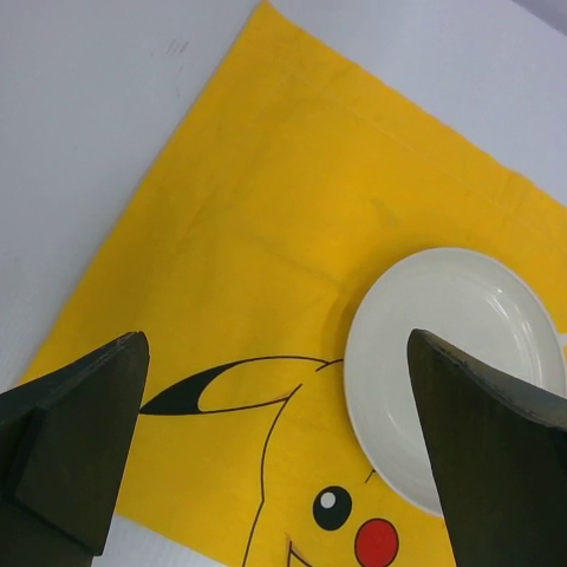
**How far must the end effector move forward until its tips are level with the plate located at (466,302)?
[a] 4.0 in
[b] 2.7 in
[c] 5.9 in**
c

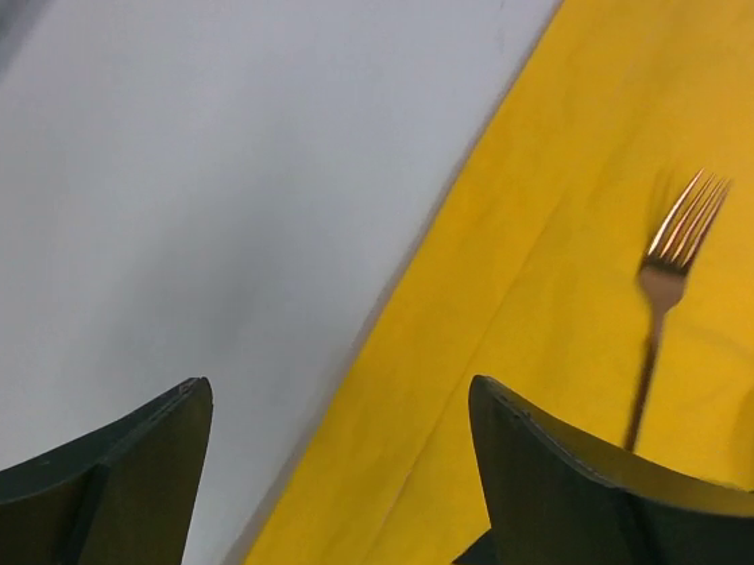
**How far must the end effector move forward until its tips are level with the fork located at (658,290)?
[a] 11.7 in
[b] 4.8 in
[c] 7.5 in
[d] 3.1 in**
d

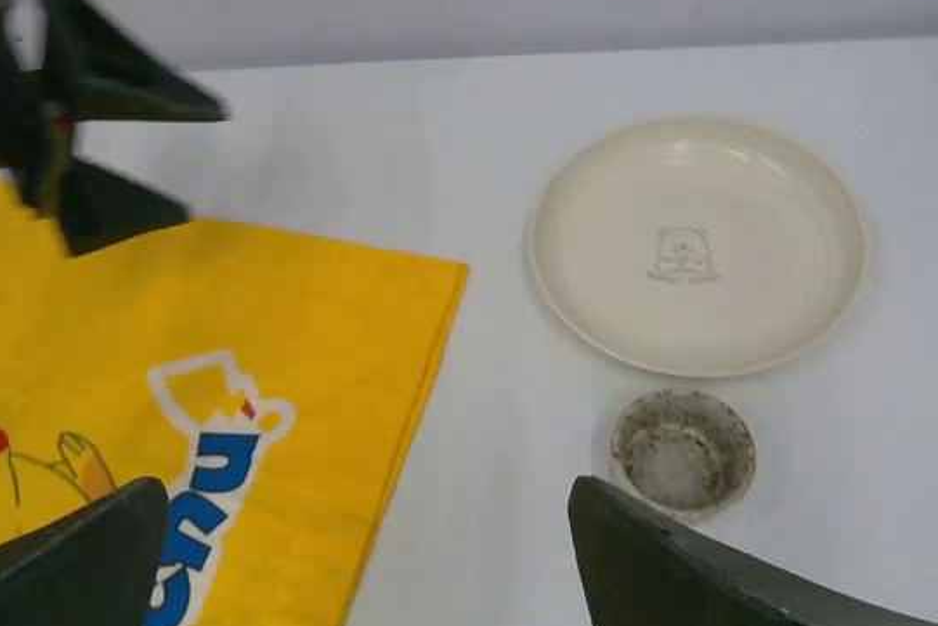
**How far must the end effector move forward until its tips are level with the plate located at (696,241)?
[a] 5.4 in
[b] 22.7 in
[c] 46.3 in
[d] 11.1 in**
d

